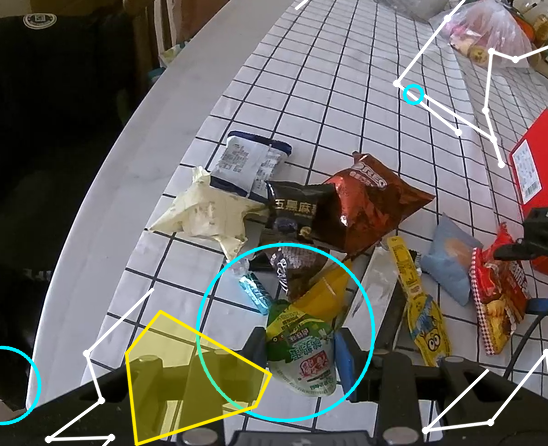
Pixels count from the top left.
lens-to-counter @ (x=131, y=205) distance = 0.282 m
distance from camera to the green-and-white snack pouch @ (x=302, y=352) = 0.125 m
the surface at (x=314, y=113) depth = 0.383 m
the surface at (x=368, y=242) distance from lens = 0.267 m
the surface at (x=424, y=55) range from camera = 0.536 m
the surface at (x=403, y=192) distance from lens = 0.267 m
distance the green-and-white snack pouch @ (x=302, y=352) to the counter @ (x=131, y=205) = 0.218 m
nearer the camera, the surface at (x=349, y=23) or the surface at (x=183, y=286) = the surface at (x=183, y=286)
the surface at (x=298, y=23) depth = 0.525 m
